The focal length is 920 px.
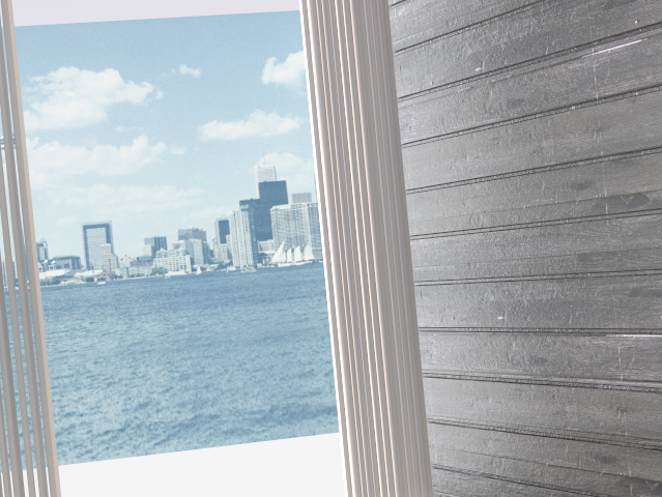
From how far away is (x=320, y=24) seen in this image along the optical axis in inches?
117

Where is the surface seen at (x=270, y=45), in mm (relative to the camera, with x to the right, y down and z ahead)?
(-2066, -6997, 31831)

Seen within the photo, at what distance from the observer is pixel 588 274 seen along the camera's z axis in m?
2.06

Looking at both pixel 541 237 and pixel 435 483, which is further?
pixel 435 483

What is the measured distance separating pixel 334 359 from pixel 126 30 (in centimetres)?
3008

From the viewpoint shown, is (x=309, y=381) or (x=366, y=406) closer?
(x=366, y=406)

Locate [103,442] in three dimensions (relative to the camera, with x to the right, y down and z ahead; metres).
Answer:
(-7.68, 6.54, 30.83)

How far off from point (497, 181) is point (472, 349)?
0.44 meters

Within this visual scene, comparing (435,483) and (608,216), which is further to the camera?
(435,483)

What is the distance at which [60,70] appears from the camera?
3092 centimetres

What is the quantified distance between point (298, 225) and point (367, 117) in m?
28.8

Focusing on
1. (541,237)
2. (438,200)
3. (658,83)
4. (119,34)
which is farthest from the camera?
(119,34)

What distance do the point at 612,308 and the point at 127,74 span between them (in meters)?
30.7

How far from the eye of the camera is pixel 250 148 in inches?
1247

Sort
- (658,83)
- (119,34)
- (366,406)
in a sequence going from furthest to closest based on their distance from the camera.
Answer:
(119,34), (366,406), (658,83)

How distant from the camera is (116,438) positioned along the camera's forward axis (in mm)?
30866

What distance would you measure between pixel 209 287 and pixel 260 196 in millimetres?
3577

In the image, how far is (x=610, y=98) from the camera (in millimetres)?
1990

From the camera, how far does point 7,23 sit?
235 centimetres

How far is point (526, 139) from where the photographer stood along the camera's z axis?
7.13 ft

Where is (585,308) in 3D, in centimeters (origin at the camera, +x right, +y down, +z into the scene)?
(58, 13, 207)

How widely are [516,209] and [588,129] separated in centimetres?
28

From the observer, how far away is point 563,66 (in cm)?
208
